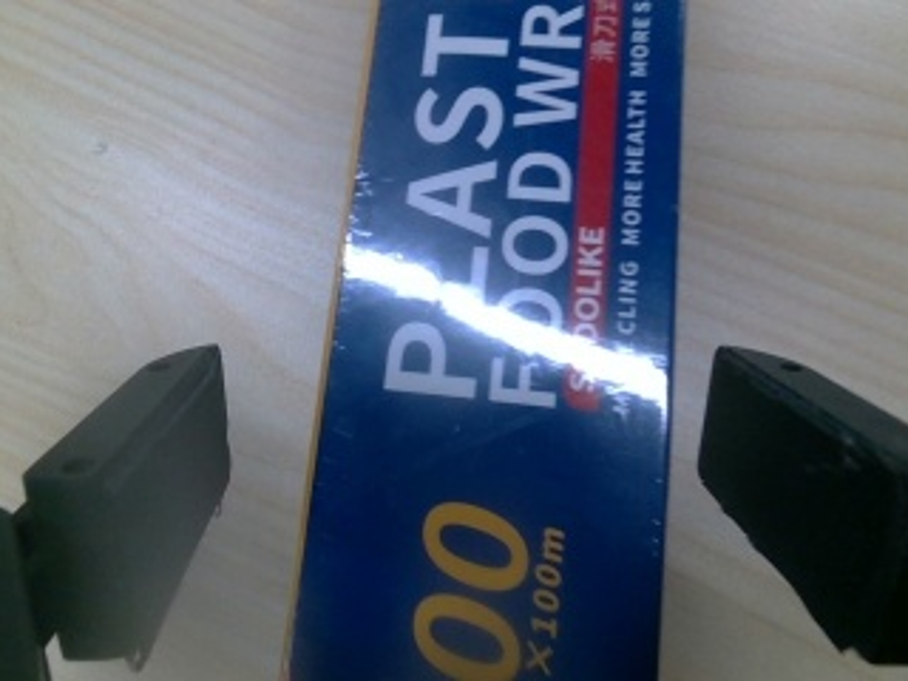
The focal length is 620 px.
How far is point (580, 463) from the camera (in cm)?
8.8
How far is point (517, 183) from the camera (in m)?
0.096
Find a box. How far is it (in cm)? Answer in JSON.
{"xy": [480, 560], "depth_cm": 8.7}
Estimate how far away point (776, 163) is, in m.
0.146
